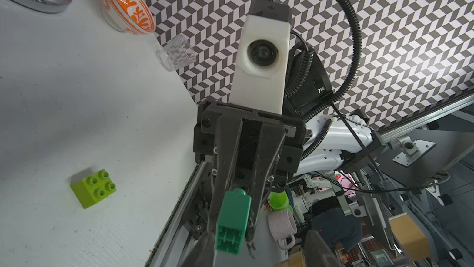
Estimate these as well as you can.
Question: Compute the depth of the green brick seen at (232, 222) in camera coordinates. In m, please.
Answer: 0.11 meters

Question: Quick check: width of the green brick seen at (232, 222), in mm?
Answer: 17 millimeters

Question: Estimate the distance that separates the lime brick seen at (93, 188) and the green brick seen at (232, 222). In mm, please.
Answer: 229 millimeters

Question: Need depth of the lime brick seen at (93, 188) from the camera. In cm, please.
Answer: 25 centimeters

